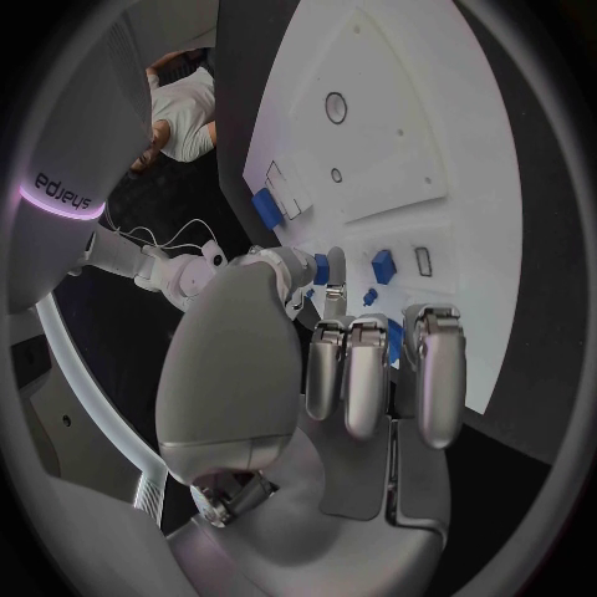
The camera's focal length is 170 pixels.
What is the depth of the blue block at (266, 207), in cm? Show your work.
Physical size ≈ 5.5 cm
Edges: (258, 192), (276, 224)
Size in the image = √((276 − 258)² + (224 − 192)²) = 37 px
Distance from the camera = focal length × physical size ÷ size in the image = 170 × 5.5 ÷ 37 = 25.3 cm
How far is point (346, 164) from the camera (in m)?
0.12
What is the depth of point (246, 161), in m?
0.26
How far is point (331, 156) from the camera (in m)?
0.13
